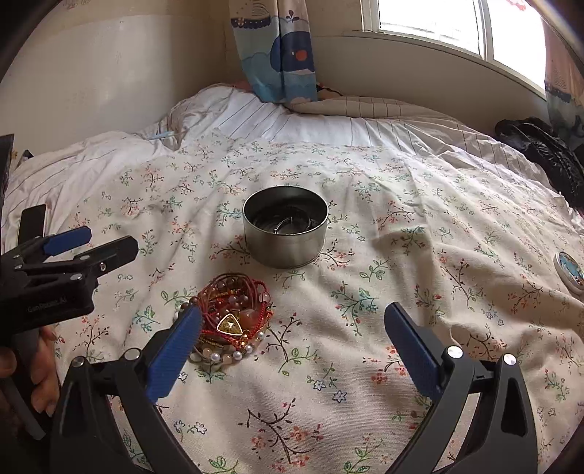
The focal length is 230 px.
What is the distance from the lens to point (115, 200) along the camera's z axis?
0.33 metres

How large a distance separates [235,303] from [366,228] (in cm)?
19.1

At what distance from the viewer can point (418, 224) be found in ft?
0.80

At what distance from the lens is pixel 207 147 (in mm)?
573

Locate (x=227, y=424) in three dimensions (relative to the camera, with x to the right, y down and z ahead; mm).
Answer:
(-45, 124, 113)

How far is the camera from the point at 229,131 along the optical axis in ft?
2.12

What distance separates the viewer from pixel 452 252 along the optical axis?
208mm

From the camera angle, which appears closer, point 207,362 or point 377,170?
point 207,362

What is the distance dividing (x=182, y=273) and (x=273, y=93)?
2.975 feet

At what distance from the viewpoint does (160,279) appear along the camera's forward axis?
21.0 centimetres

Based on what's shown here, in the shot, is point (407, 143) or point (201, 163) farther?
point (407, 143)

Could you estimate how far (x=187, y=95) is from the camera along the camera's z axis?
803 mm

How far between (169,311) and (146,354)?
0.477 feet

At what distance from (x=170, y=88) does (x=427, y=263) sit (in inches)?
43.62

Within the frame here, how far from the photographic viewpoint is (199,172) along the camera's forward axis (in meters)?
0.42

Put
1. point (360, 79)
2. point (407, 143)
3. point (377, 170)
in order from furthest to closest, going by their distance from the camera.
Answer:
point (360, 79)
point (407, 143)
point (377, 170)

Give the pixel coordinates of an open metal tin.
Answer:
(285,233)

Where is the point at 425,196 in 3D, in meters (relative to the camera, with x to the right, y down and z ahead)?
(0.194, -0.072, 0.285)
